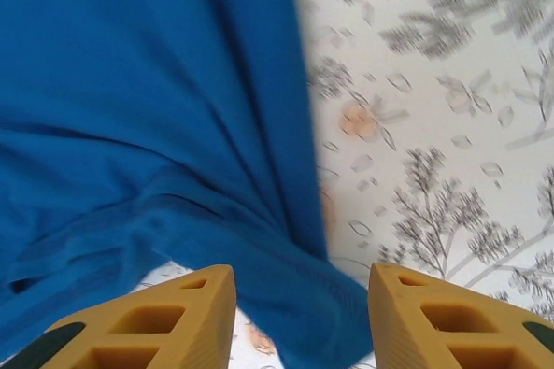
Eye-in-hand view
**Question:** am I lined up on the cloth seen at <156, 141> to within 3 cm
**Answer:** No

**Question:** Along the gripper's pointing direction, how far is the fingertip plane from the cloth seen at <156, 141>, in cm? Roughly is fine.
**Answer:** 9

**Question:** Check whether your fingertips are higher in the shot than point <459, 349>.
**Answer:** Yes

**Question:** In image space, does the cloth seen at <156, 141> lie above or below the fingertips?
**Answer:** Above

